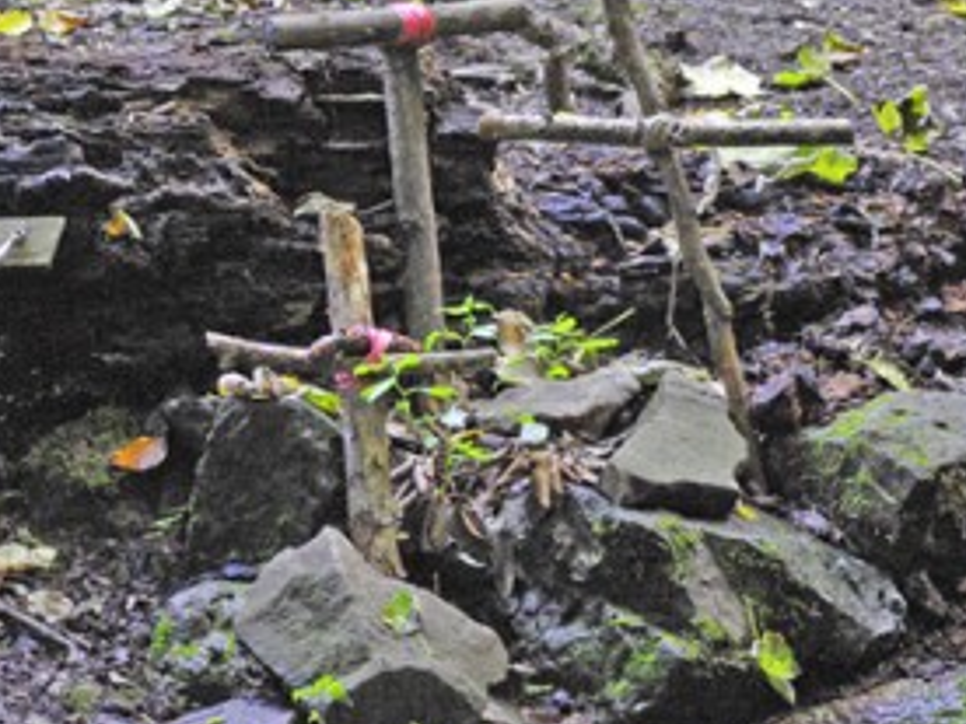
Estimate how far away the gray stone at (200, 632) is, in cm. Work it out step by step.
Edge pixels: (206, 578), (206, 701)
True size: about 30.2 cm
Size in pixels = 701 - 578 = 123 px
Focal length: about 2450 px
Distance from the camera = focal length * true size / size in pixels = 2450 * 30.2 / 123 = 601.5 cm
